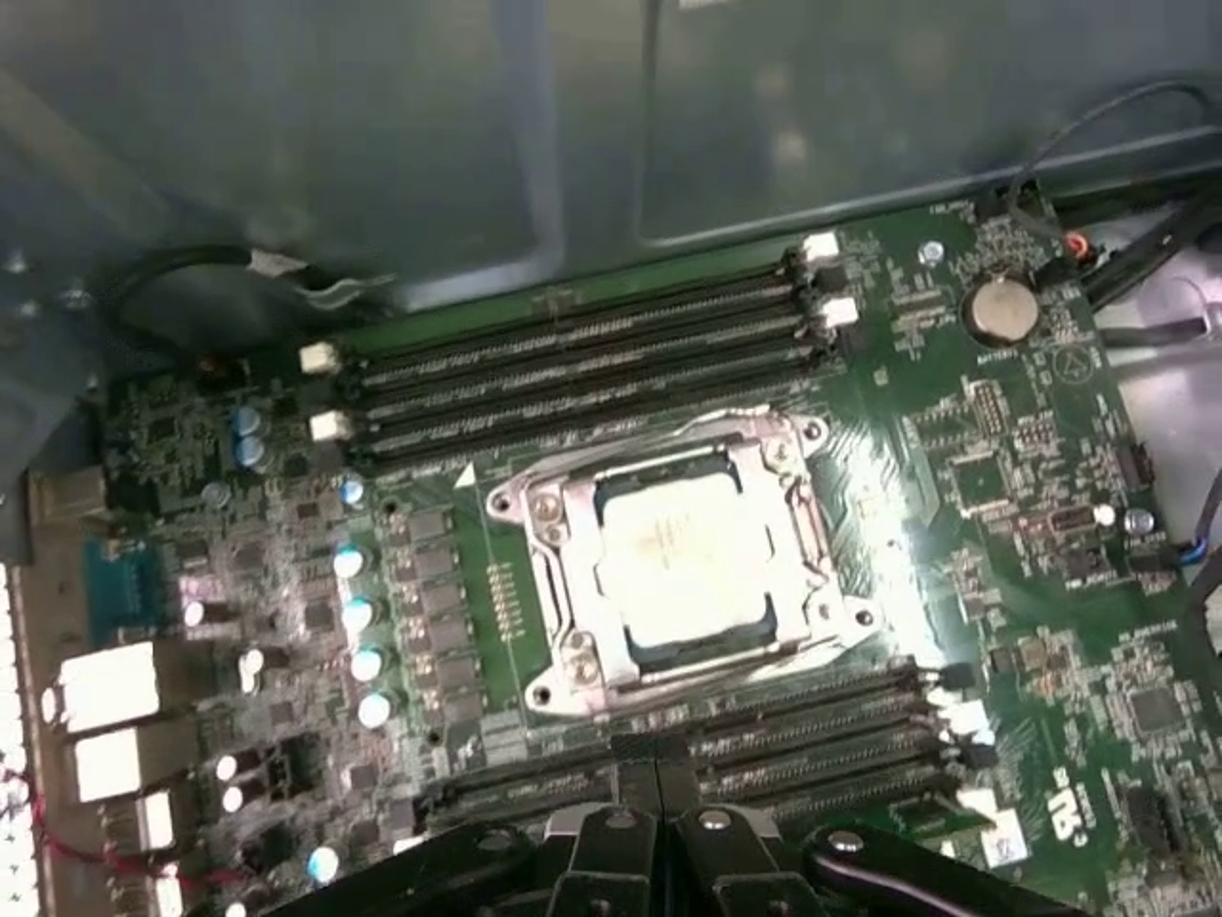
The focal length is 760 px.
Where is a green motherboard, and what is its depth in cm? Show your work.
Location: (795, 501)
Endpoints: (202, 745), (1165, 537)
Size in pixels = √((1165 - 202)² + (745 - 537)²) = 985 px
True size ≈ 28.4 cm
Distance from the camera = focal length · true size / size in pixels = 760 · 28.4 / 985 = 21.9 cm
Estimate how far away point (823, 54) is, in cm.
15.8
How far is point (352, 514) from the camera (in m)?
0.221
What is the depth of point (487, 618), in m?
0.217
